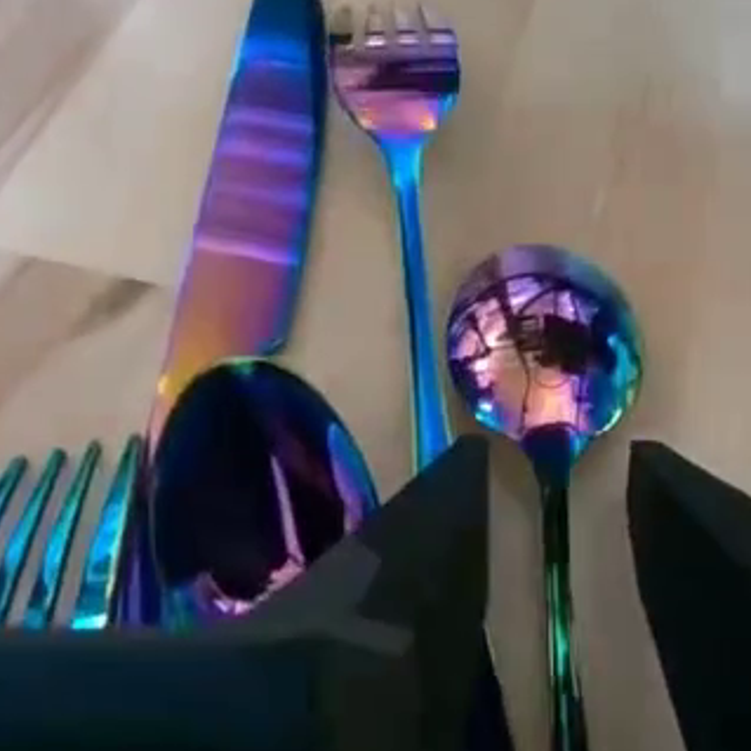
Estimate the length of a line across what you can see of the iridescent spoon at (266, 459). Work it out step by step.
True size ≈ 2.8 cm
Edge pixels: (153, 550), (330, 409)
Apparent size = √((330 - 153)² + (550 - 409)²) = 226 px
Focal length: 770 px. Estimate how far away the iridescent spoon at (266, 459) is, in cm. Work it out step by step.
Depth = focal length × true size / apparent size = 770 × 2.8 / 226 = 9.5 cm
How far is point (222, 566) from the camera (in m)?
0.092
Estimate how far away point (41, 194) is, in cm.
13.7
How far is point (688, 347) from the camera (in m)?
0.123
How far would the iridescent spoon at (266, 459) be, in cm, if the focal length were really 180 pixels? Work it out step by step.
Depth = focal length × true size / apparent size = 180 × 2.8 / 226 = 2.2 cm
